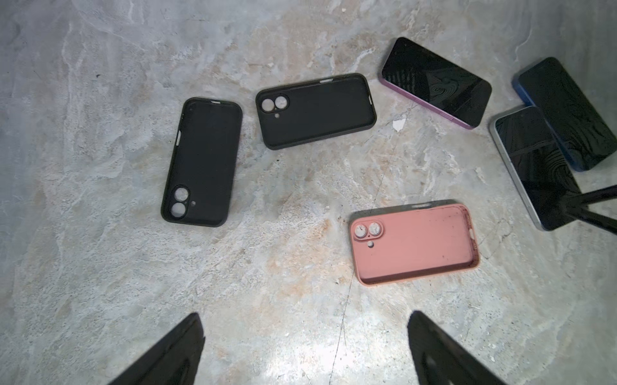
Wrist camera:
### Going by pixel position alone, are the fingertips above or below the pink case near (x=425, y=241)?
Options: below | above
below

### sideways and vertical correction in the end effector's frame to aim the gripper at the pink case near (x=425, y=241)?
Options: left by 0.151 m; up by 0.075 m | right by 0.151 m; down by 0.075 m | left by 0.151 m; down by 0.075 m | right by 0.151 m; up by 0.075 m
right by 0.151 m; down by 0.075 m

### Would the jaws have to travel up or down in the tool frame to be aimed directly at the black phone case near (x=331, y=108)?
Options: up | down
up

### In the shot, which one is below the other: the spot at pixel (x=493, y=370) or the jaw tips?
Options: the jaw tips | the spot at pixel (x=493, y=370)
the spot at pixel (x=493, y=370)

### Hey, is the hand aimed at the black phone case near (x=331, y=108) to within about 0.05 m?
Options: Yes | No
No

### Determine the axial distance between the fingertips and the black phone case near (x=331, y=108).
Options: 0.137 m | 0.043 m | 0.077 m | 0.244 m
0.244 m

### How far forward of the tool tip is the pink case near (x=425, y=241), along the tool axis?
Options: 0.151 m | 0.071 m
0.151 m

